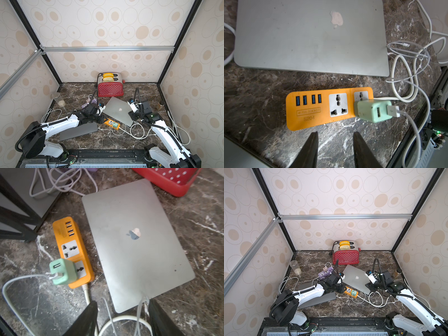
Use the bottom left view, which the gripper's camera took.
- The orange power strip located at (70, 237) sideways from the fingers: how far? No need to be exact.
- Probably 13 centimeters left.
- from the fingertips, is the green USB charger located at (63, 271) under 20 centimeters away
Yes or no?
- Yes
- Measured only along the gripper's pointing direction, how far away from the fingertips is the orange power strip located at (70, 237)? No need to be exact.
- Around 15 centimeters to go.
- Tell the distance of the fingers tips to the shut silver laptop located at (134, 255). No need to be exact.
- The shut silver laptop located at (134, 255) is 15 centimeters away.
